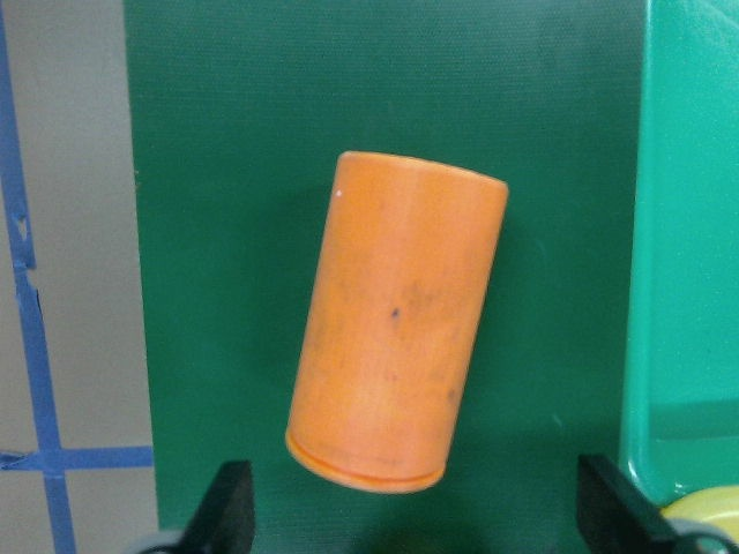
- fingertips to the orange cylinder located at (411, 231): 0.08 meters
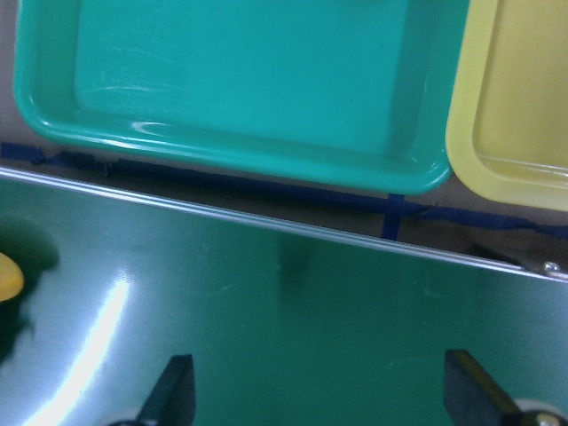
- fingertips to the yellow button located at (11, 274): 0.14 meters
